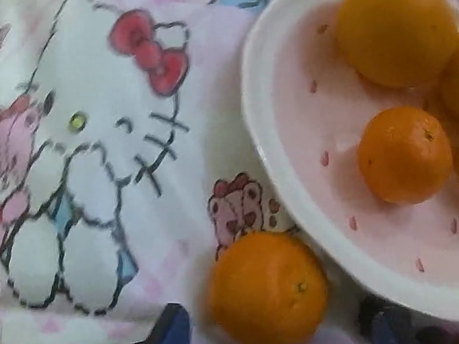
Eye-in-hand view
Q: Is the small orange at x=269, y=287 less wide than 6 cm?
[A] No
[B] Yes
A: [B]
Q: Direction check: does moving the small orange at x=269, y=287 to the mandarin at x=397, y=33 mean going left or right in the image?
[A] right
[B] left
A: [A]
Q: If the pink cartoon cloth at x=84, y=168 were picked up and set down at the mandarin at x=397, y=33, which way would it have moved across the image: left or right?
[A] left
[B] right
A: [B]
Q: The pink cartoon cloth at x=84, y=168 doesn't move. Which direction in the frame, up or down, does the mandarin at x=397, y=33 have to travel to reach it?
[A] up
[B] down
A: [B]
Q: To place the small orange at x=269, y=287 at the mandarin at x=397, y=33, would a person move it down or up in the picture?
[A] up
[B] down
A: [A]
